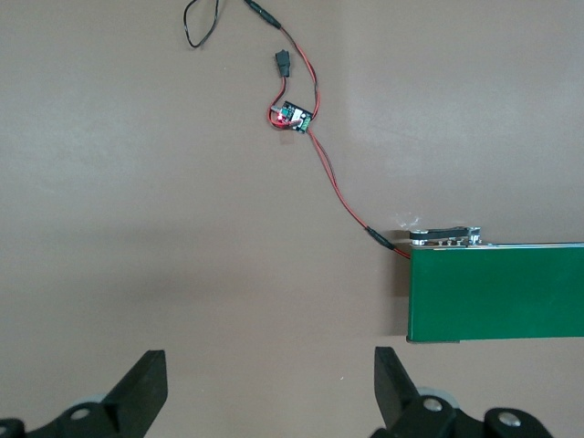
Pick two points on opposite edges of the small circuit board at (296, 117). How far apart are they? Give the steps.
Physical span ≈ 5.3 cm
Opposite edges: (278, 109), (309, 124)
Apparent span = √((309 − 278)² + (124 − 109)²) = 34 px
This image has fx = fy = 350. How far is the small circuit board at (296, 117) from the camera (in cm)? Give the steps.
Distance from the camera = focal length × physical span / apparent span = 350 × 5.3 / 34 = 54.6 cm
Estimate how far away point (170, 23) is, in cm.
54.3
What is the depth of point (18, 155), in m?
0.57
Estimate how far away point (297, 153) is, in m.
0.58
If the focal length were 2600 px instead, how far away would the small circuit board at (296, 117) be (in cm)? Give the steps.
Distance from the camera = focal length × physical span / apparent span = 2600 × 5.3 / 34 = 405.3 cm
